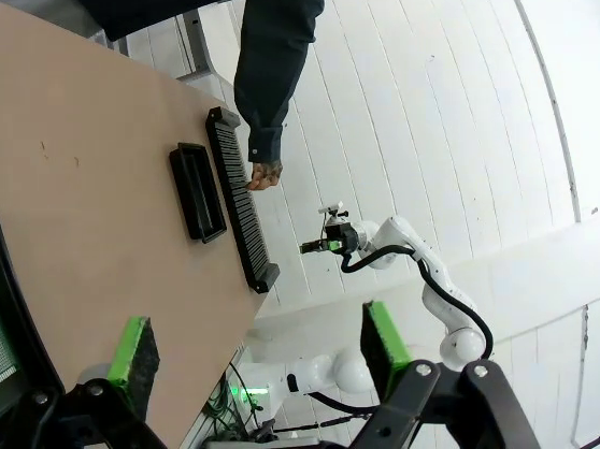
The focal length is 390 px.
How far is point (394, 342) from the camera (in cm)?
10.9
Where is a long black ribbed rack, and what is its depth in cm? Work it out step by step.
Pixel: (262, 272)
Opposite edges: (218, 107), (266, 291)
Size in the image = sqrt((266 - 218)**2 + (291 - 107)**2) = 190 px
Actual size ~ 47.6 cm
Depth = focal length * actual size / size in the image = 390 * 47.6 / 190 = 97.7 cm
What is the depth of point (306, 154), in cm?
212.4
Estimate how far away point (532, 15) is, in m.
1.80
